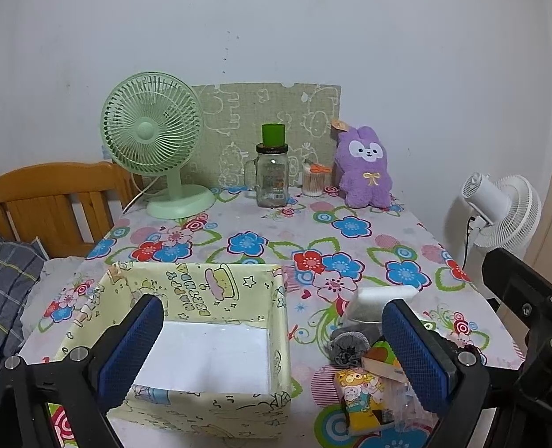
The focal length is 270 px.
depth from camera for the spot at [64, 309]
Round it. 0.32 meters
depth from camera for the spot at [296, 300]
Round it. 0.37 meters
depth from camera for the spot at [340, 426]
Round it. 0.21 meters
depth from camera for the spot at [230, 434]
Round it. 0.19 meters
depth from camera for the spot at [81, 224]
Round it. 0.77 meters
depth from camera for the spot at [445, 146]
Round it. 0.72 meters
